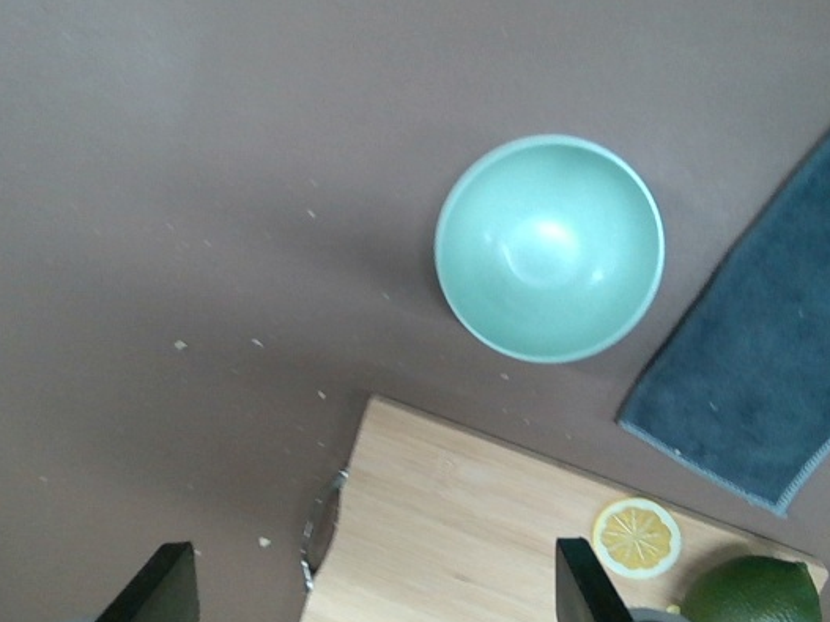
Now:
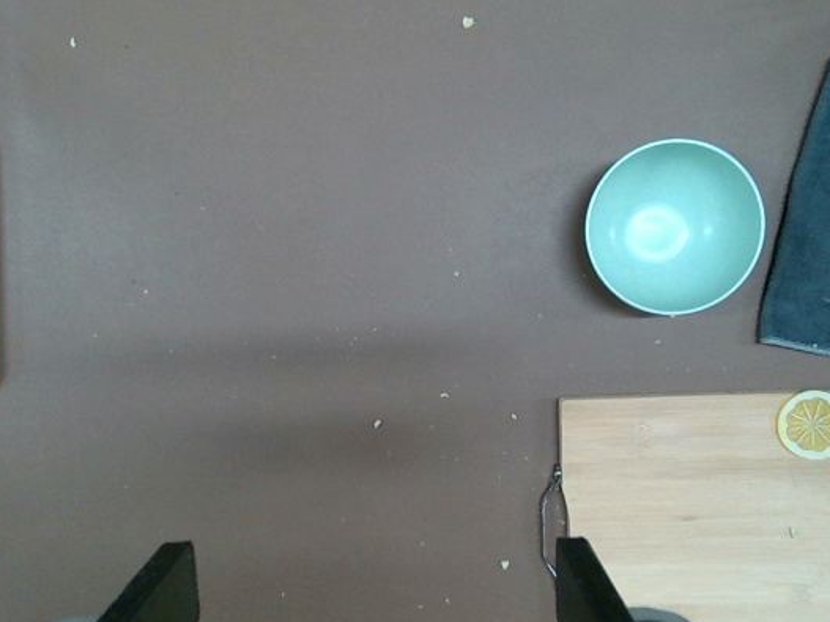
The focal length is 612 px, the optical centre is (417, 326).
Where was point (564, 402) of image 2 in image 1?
[374, 402]
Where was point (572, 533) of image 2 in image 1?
[336, 540]
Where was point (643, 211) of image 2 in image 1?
[540, 220]
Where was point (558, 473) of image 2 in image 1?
[343, 473]
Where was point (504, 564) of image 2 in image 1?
[264, 541]
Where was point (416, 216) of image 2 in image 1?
[289, 131]
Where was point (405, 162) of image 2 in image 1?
[296, 63]
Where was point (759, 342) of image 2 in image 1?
[616, 423]
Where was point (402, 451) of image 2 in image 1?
[197, 384]
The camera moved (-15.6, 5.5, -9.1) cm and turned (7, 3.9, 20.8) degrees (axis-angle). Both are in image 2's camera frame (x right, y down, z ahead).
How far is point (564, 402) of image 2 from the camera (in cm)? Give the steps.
Same point in image 1: (374, 402)
Lens distortion: small
Without the rotation = (374, 402) rotated by (-7, -3.9, -20.8) degrees = (376, 497)
Shift in x = 376 - 564 = -188 px
Pixels from centre = 376 - 417 = -41 px
Depth = (focal length * move right - pixels from centre * move ahead) / shift = (612 * (-15.6) - (-41) * (-9.1)) / (-188) = (-9547.2 - 373.1) / (-188) = -9920.3 / (-188) = 52.8 cm
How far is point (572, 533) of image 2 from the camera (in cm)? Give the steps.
Same point in image 1: (336, 540)
Lens distortion: small
Without the rotation = (336, 540) rotated by (-7, -3.9, -20.8) degrees = (389, 652)
Shift in x = 389 - 572 = -183 px
Pixels from centre = 389 - 417 = -28 px
Depth = (focal length * move right - pixels from centre * move ahead) / shift = (612 * (-15.6) - (-28) * (-9.1)) / (-183) = (-9547.2 - 254.8) / (-183) = -9802 / (-183) = 53.6 cm
